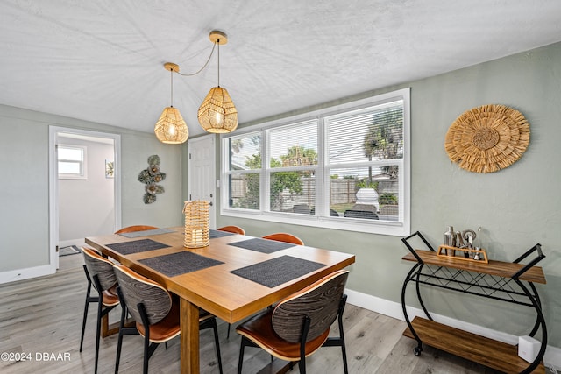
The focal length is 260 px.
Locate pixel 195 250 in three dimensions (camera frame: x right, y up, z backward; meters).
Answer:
(-0.63, -0.48, -1.92)

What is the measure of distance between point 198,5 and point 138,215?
4.10 meters

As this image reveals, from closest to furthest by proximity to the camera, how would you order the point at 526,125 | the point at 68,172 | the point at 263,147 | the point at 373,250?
the point at 526,125 < the point at 373,250 < the point at 263,147 < the point at 68,172

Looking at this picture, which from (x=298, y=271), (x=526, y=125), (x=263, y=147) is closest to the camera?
(x=298, y=271)

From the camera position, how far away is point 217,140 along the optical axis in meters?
4.47

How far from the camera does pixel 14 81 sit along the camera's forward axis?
8.66 feet

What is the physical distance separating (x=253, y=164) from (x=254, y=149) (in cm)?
23

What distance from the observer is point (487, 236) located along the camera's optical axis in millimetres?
2080

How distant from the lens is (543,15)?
1.55 m

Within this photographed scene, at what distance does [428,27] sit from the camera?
1680mm

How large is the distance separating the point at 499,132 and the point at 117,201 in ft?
16.9

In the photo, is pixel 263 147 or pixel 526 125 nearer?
pixel 526 125

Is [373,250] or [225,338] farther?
[373,250]

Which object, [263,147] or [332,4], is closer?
[332,4]

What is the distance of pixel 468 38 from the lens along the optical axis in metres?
1.79

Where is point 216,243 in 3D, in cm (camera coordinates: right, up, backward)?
(-55, -48, -219)

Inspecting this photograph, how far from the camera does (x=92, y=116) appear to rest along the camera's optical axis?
3818 mm

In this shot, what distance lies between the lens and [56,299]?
113 inches

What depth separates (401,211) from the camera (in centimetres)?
257

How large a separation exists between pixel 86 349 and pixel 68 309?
0.93 meters

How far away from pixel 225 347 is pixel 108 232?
5.16m

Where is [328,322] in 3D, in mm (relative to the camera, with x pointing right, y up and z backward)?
(255, -726, -1371)

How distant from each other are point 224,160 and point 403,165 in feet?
9.51
